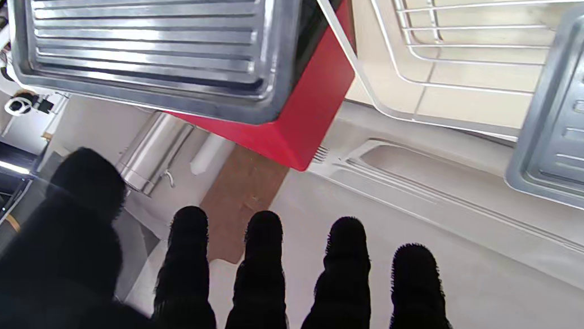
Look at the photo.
whether the surface at (75, 106) is farther from the viewer than the surface at (301, 140)

Yes

For this image, determine the depth of the surface at (492, 27).

Close to 325 millimeters.

Give me the depth of the surface at (518, 287).

I'd say 454 millimeters.

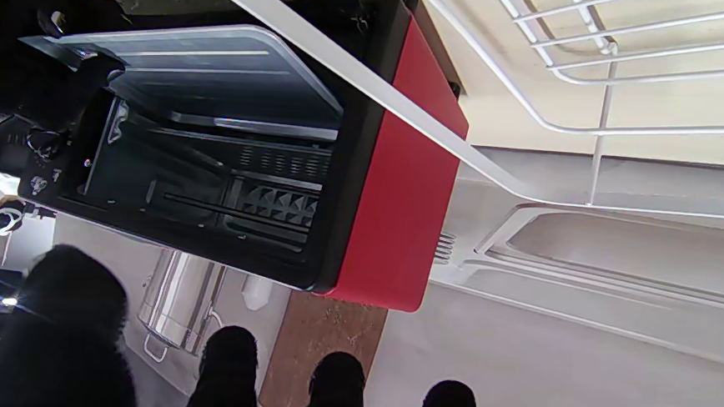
whether the surface at (582, 72) is farther from the viewer than the surface at (485, 391)

No

For this image, determine the depth of the surface at (21, 52).

Close to 304 millimeters.

Give me the depth of the surface at (114, 73).

I'd say 336 millimeters.

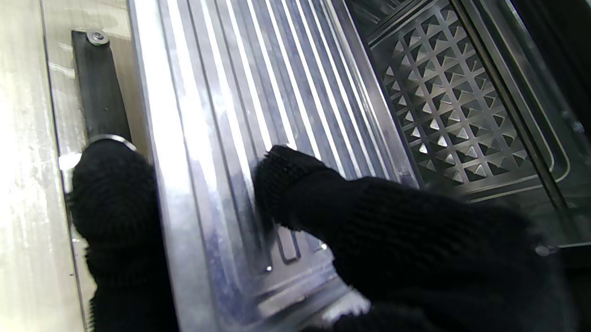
whether the surface at (172, 95) is farther from the viewer than the surface at (117, 89)

No

For this image, determine the depth of the surface at (272, 137).

Close to 129 millimeters.

Give me the depth of the surface at (263, 289).

I'd say 99 millimeters.

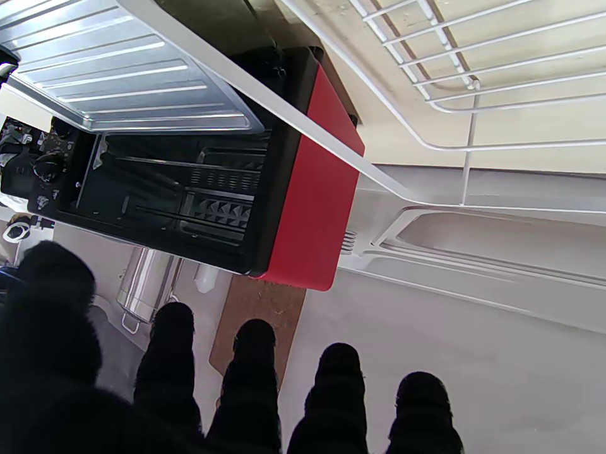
whether the surface at (179, 239) is farther from the viewer than the surface at (132, 163)

No

For this image, determine the depth of the surface at (598, 321).

Close to 408 millimeters.

Give me the depth of the surface at (128, 75).

I'd say 241 millimeters.

